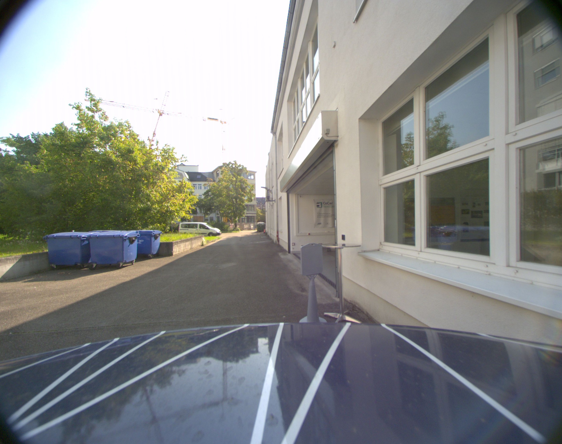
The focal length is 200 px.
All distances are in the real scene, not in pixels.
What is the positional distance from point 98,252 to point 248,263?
5.33m

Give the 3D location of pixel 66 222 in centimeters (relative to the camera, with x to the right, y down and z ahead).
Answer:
(-1232, -12, 1127)

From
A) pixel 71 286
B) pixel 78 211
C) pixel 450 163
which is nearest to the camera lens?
pixel 450 163

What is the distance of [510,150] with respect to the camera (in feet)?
4.80

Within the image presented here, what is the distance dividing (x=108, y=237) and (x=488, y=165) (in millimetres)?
9842

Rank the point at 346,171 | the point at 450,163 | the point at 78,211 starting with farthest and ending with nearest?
the point at 78,211
the point at 450,163
the point at 346,171

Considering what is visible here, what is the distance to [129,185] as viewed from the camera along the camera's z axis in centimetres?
1163

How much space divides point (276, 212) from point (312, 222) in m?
4.80

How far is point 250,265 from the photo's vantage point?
8.35 metres

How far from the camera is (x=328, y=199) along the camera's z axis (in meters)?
10.4

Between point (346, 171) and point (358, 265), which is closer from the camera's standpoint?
point (358, 265)

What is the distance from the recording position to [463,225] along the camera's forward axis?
419cm

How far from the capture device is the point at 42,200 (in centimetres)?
1052

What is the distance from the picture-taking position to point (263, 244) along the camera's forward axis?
16189 mm

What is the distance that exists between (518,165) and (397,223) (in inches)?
69.0

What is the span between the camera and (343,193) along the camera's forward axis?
3.60 meters

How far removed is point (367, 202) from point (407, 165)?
6.05ft

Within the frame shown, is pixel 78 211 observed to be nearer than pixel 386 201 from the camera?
No

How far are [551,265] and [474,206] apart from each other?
5.39 feet

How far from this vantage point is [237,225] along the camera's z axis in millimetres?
42227

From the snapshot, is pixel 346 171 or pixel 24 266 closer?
pixel 346 171

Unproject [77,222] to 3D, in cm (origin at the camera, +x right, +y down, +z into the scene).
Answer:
(-1097, -7, 1058)

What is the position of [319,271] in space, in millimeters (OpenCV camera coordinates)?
(515, 654, 2748)
